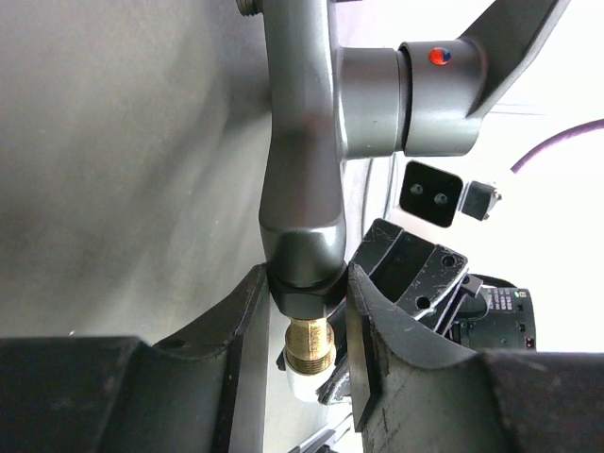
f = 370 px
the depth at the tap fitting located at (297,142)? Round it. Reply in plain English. It's roughly 13 cm from the lens.
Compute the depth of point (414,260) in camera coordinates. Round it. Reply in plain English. Roughly 24 cm.
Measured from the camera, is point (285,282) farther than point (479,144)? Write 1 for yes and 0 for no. 0
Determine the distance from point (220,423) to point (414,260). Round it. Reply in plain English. approx 20 cm
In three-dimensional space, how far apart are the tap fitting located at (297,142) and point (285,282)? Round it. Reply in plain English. About 5 cm, straight-line.
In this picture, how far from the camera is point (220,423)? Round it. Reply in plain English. About 7 cm from the camera.
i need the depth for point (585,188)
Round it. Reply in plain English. The camera is 76 cm from point (585,188).
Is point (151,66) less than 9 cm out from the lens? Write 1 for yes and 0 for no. 0
